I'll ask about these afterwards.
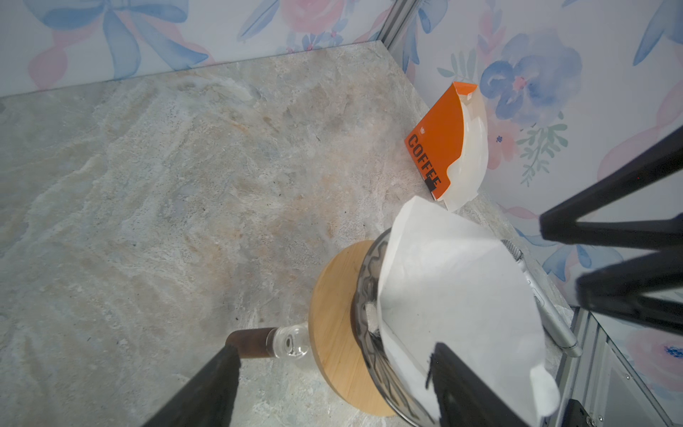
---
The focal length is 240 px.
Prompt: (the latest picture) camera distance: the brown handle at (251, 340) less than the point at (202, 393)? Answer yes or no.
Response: No.

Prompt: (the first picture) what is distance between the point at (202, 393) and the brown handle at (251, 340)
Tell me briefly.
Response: Roughly 0.137 m.

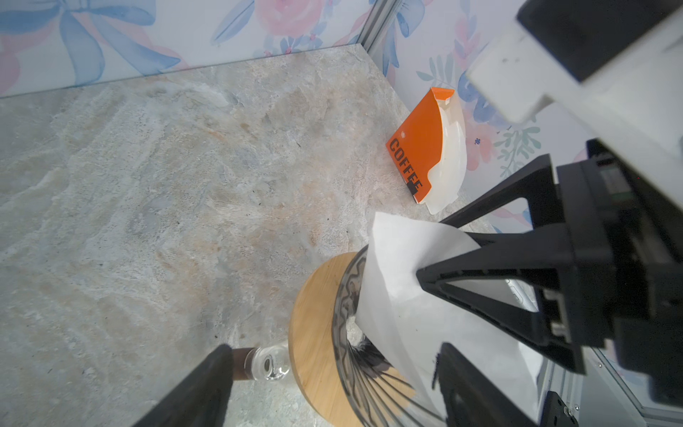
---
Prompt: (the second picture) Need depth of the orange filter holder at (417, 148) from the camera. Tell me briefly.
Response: The camera is 0.406 m from the orange filter holder at (417, 148).

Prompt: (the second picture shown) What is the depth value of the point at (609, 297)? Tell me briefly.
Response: Estimated at 0.086 m.

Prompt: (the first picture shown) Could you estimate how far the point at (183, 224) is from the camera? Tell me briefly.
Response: It's 0.267 m away.

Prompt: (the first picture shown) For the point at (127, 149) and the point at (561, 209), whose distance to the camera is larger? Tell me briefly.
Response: It's the point at (127, 149).

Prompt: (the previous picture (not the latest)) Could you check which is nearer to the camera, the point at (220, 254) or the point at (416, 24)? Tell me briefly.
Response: That's the point at (220, 254).

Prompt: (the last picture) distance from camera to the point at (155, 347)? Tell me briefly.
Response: The point at (155, 347) sits about 0.223 m away.

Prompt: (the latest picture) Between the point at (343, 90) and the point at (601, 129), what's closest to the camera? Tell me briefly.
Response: The point at (601, 129) is closest.

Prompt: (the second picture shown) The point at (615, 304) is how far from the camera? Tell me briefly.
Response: Roughly 0.087 m.

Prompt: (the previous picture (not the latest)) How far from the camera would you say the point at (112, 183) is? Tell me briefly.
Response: Roughly 0.253 m.

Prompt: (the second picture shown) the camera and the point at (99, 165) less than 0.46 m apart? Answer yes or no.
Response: Yes.

